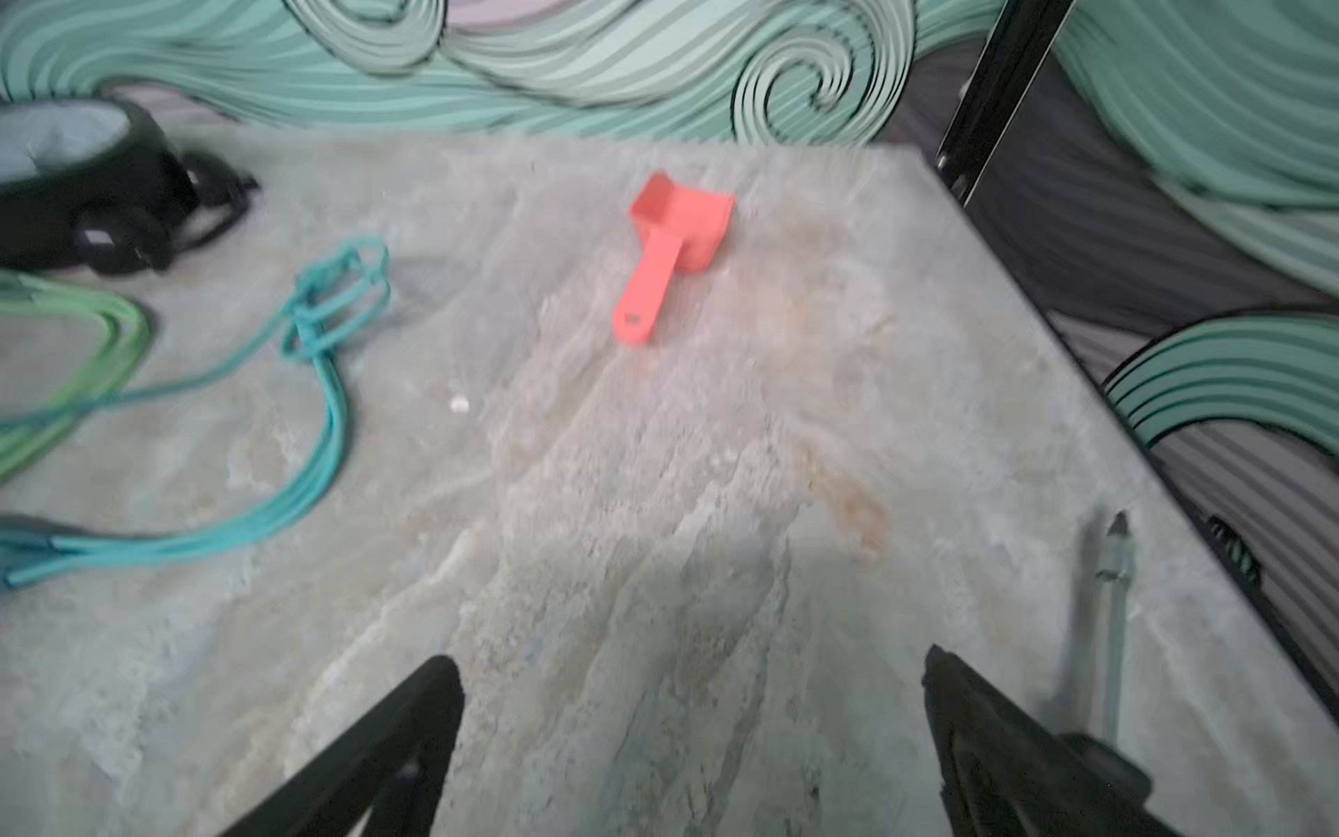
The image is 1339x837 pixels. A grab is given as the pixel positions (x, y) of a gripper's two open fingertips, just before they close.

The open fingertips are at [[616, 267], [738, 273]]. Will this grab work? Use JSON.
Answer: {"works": true}

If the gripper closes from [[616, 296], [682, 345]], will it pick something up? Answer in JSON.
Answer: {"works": true}

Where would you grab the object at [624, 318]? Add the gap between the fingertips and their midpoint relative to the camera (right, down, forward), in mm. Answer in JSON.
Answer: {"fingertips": [[612, 253], [723, 289]], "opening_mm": 68, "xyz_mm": [-12, -74, 265]}

